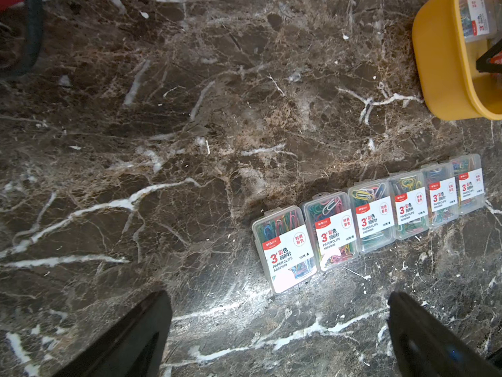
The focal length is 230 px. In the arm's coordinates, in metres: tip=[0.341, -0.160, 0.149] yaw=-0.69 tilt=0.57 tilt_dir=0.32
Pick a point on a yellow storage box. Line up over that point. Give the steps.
Yellow storage box: at (441, 60)
Spot straight below the gripper: (233, 229)
Gap right in the picture ≈ 0.230 m
Gap up in the picture ≈ 0.173 m
Picture right, in the arm's axes = (cos(yaw), sin(yaw)) = (cos(-0.69), sin(-0.69)) = (0.771, -0.637)
Picture up, in the arm's axes = (-sin(yaw), cos(yaw)) = (0.637, 0.771)
Move = gap right × picture right + gap up × picture up = 0.230 × (0.771, -0.637) + 0.173 × (0.637, 0.771) = (0.288, -0.013) m
Goal = tip + move = (0.341, -0.160) + (0.288, -0.013) = (0.629, -0.173) m
Distance to move = √(0.288² + (-0.013)²) = 0.288 m
Lined up already (within 0.02 m)? 0.288 ≥ 0.02, so no
